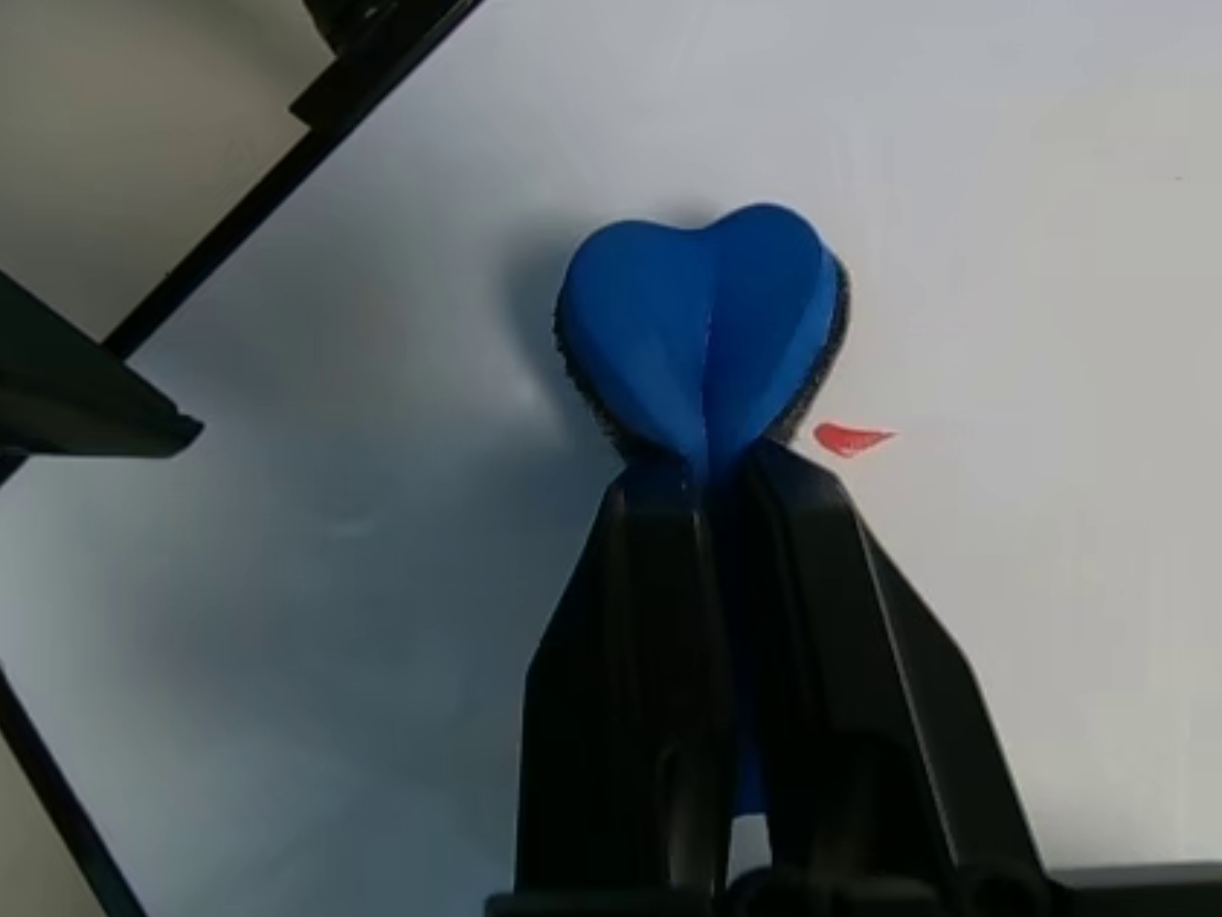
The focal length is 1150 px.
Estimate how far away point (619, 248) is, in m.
0.14
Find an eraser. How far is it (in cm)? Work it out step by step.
Location: (706, 314)
Edges: (568, 366), (839, 331)
Span in pixels = √((839 - 568)² + (366 - 331)²) = 273 px
True span ≈ 3.3 cm
Depth = focal length · true span / span in pixels = 1150 · 3.3 / 273 = 13.9 cm
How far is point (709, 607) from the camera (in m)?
0.10
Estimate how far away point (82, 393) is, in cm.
9.6
